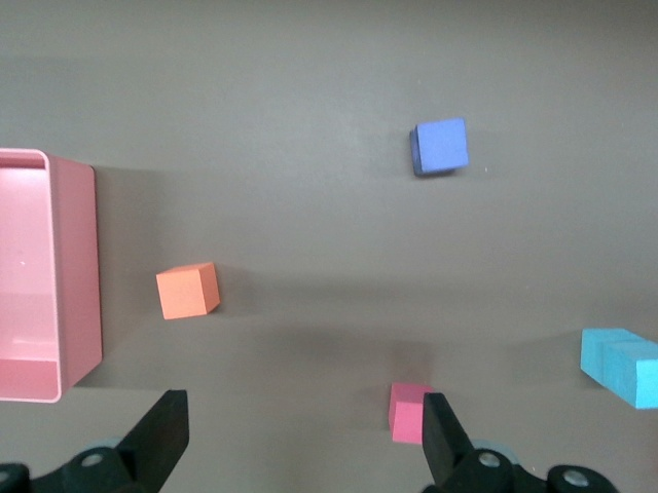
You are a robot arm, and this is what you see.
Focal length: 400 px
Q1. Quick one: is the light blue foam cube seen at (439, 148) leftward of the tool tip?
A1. no

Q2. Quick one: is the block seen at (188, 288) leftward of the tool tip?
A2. yes

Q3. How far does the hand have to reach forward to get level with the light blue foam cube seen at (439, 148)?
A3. The light blue foam cube seen at (439, 148): 34.7 cm.

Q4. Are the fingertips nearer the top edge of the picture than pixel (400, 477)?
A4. Yes.

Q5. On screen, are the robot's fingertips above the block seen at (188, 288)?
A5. No.

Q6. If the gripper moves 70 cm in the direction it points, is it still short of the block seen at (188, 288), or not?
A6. no

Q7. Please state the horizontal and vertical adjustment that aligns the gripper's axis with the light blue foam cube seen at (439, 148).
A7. To line the gripper up with the light blue foam cube seen at (439, 148) in its own frame, it should move 14.3 cm right and 16.1 cm up.

